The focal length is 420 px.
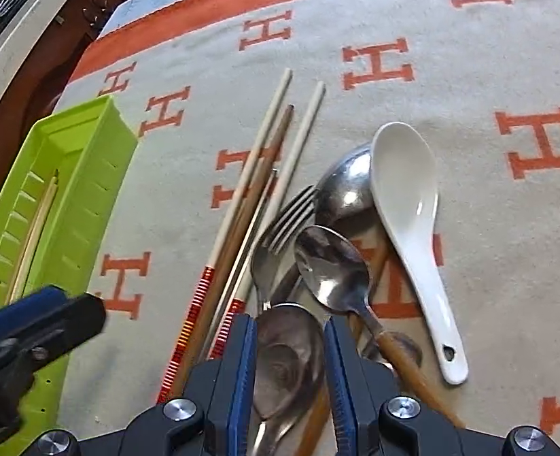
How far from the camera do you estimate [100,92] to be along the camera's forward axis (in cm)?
39.6

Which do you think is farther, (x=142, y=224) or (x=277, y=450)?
(x=142, y=224)

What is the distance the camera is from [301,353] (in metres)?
0.176

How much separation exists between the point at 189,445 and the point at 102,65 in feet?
1.524

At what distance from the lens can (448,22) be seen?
0.811 feet

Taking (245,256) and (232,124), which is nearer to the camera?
(245,256)

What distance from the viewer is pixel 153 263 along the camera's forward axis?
10.03 inches

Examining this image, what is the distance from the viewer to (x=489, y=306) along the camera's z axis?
0.164 metres

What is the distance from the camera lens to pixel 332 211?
0.202 meters

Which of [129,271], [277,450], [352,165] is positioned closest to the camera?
[277,450]

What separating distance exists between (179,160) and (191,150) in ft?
0.035

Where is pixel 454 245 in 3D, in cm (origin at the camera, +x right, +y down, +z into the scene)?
(8.1, 0.8, 18.3)

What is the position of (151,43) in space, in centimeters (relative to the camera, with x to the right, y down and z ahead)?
(-13.7, -19.6, 39.8)

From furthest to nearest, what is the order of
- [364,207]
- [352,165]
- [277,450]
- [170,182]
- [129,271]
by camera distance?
[170,182] → [129,271] → [352,165] → [364,207] → [277,450]

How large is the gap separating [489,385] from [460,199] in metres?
0.090

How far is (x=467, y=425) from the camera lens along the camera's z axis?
5.74 inches

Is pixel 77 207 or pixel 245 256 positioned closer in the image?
pixel 245 256

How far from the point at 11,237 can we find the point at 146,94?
0.176 metres

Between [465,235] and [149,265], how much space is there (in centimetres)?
18.6

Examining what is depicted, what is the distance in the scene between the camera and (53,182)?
0.343 metres

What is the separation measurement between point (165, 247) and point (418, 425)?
0.211 m

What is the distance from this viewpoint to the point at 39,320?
143 mm

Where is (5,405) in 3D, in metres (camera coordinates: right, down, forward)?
(-0.081, 0.052, 0.095)
